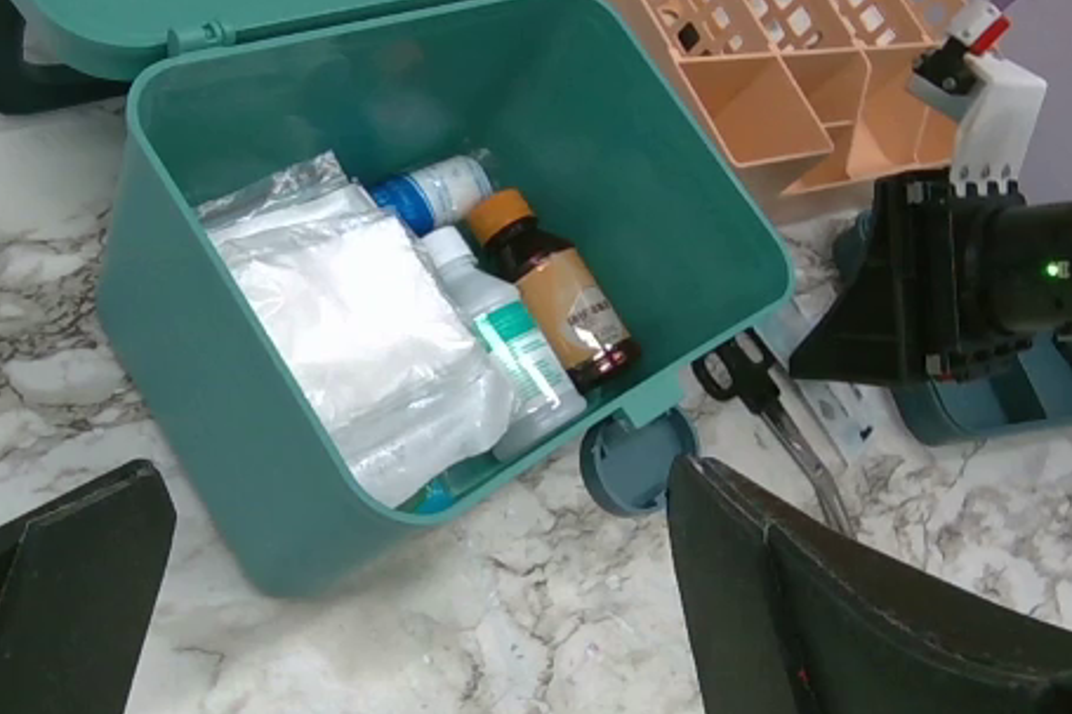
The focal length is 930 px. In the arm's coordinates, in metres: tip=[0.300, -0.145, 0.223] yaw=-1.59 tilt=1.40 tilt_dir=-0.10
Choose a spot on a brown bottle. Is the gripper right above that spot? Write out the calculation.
Brown bottle: pixel (533, 258)
Where the gripper would land: (173, 691)
Error right in the image ≈ 0.123 m
Error up in the image ≈ 0.187 m
Image right, in the arm's axes = (cos(yaw), sin(yaw)) = (cos(-1.59), sin(-1.59)) = (-0.019, -1.000)
Image up, in the arm's axes = (-sin(yaw), cos(yaw)) = (1.000, -0.019)
Move = error right * image right + error up * image up = 0.123 * (-0.019, -1.000) + 0.187 * (1.000, -0.019) = (0.185, -0.127) m
New position = tip + move = (0.300, -0.145) + (0.185, -0.127) = (0.485, -0.272) m
Distance to move = sqrt(0.185^2 + (-0.127)^2) = 0.224 m
Lined up (within 0.02 m)? 0.224 >= 0.02, so no
